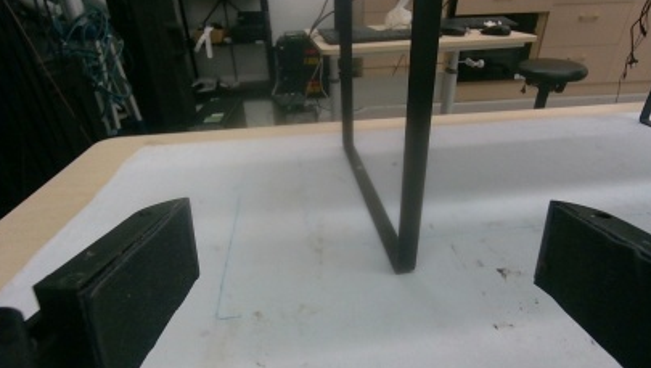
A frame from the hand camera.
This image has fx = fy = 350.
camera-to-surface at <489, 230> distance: 9.6 inches
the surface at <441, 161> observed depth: 13.4 inches
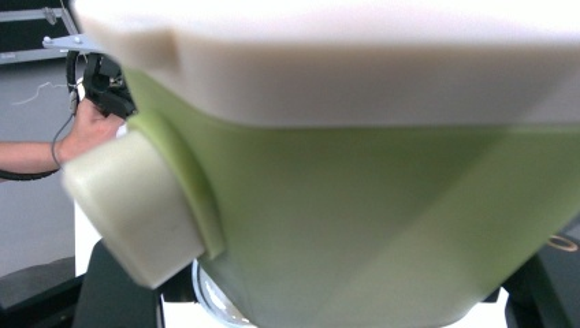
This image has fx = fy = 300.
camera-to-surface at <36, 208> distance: 43.2 inches
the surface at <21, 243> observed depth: 40.2 inches
